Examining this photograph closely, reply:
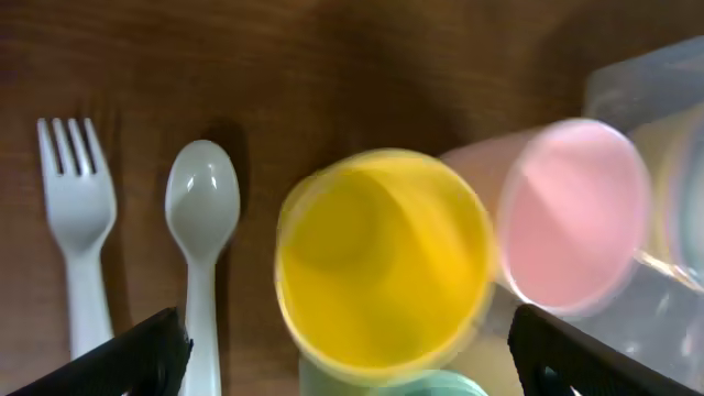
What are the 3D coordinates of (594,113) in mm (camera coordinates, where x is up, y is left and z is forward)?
(54, -153, 225)

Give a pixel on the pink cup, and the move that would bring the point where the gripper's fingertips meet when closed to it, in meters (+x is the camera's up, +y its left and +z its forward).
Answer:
(572, 215), offset (0.026, -0.102, 0.068)

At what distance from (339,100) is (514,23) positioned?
0.122 metres

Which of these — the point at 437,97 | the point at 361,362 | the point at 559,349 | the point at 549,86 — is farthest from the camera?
the point at 549,86

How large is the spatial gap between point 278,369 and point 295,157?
116 mm

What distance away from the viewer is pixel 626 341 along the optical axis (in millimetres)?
276

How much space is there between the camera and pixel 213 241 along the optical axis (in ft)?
0.571

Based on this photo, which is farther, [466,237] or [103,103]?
[103,103]

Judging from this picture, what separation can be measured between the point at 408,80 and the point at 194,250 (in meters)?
0.143

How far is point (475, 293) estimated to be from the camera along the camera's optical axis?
0.125 metres

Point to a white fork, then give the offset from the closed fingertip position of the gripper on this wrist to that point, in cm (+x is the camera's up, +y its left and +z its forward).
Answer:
(76, 221), offset (2.4, 12.2, 6.1)

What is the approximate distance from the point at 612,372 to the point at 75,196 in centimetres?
19.4

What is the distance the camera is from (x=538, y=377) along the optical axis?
0.083 m

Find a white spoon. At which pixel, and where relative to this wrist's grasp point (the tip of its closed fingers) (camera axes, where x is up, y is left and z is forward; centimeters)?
(200, 221), offset (2.3, 7.2, 7.4)

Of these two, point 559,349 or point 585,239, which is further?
point 585,239

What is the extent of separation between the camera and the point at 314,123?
0.187 m

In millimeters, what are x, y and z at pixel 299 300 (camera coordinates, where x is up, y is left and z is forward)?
(-35, 18, 122)

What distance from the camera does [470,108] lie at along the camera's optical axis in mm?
213

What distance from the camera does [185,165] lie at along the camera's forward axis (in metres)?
0.164

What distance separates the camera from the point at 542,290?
14.4 centimetres

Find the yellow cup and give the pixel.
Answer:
(380,259)
